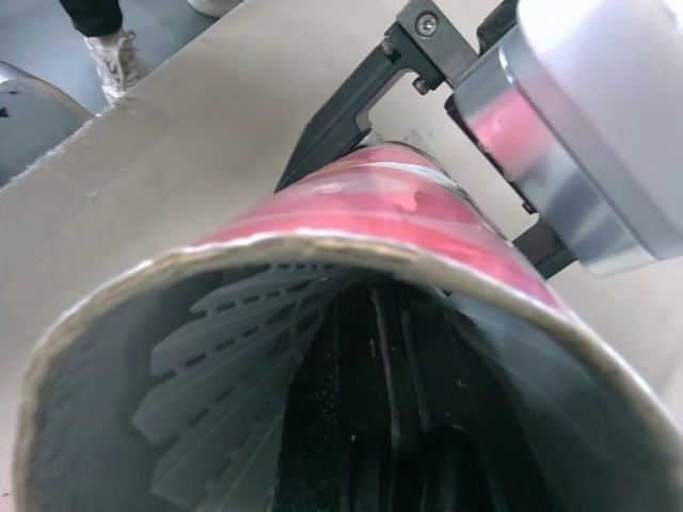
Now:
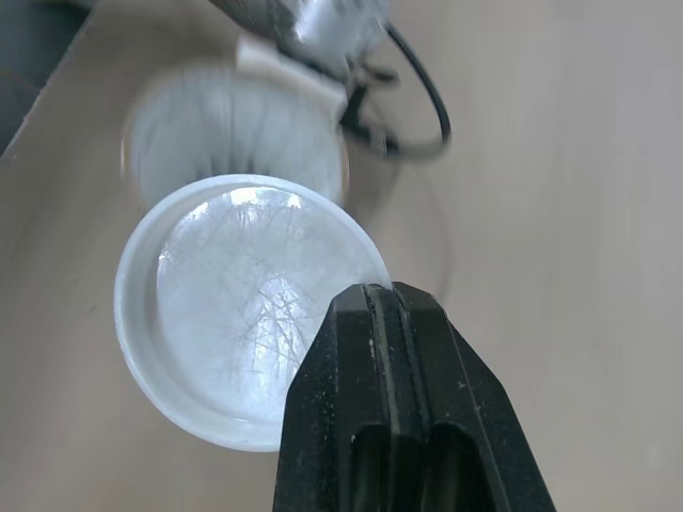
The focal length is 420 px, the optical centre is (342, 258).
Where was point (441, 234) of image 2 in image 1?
out of view
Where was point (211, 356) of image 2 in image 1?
out of view
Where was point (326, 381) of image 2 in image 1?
on the gripper
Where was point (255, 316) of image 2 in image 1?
out of view
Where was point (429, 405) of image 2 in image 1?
on the gripper
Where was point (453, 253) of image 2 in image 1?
out of view
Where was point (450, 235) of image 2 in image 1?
out of view
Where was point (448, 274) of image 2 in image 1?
out of view
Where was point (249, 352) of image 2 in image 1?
out of view
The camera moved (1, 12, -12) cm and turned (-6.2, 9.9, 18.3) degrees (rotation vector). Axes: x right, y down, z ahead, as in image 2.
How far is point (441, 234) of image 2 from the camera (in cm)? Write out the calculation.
Match in image 1: out of view, so can't triangulate
Depth by eye: about 30.4 cm
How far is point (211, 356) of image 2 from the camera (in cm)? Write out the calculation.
Match in image 1: out of view, so can't triangulate
Depth by eye: about 10.8 cm
